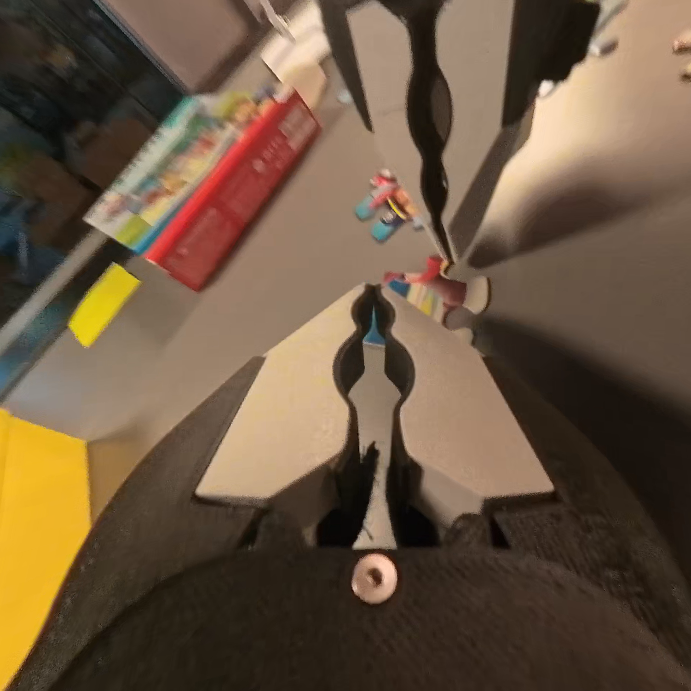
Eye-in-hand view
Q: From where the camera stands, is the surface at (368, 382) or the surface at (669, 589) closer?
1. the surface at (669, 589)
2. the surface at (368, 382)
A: 1.
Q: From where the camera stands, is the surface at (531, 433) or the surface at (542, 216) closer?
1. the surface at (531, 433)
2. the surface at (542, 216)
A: 1.
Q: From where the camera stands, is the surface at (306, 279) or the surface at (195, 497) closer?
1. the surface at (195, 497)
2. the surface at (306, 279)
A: 1.
